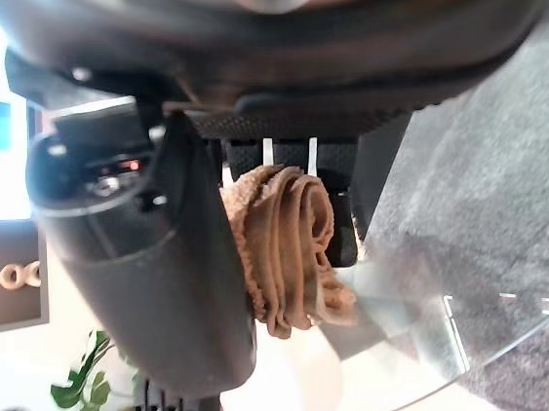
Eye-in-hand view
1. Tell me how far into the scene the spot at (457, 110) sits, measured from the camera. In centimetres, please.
In camera coordinates, the spot at (457, 110) has a depth of 60.7 cm.
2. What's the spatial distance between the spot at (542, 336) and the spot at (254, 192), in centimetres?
The distance of the spot at (542, 336) from the spot at (254, 192) is about 62.8 cm.
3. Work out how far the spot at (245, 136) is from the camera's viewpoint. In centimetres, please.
From the lens, the spot at (245, 136) is about 8.7 cm away.
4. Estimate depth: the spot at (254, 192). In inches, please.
The z-distance from the camera to the spot at (254, 192) is 4.1 in.
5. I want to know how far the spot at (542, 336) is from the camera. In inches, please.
The z-distance from the camera to the spot at (542, 336) is 19.2 in.
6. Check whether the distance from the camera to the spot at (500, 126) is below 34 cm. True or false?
false
